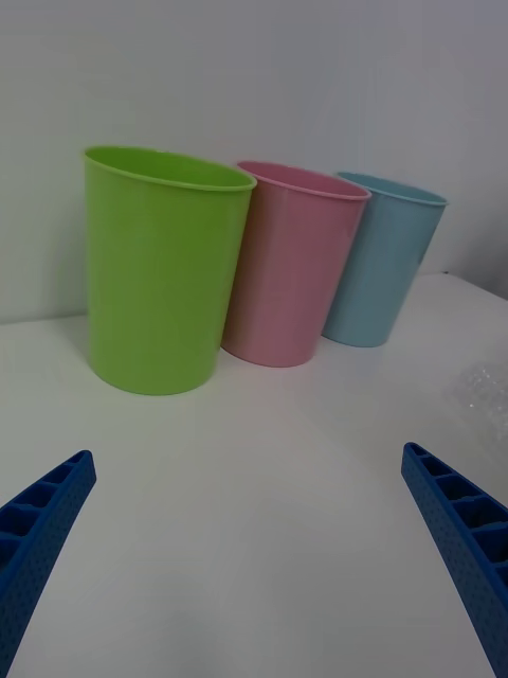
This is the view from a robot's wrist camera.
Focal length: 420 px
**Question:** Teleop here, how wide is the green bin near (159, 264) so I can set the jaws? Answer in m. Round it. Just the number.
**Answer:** 0.14

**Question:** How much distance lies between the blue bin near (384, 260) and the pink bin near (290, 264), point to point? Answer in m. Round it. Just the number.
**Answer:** 0.18

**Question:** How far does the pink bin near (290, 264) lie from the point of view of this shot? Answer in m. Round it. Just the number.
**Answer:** 0.45

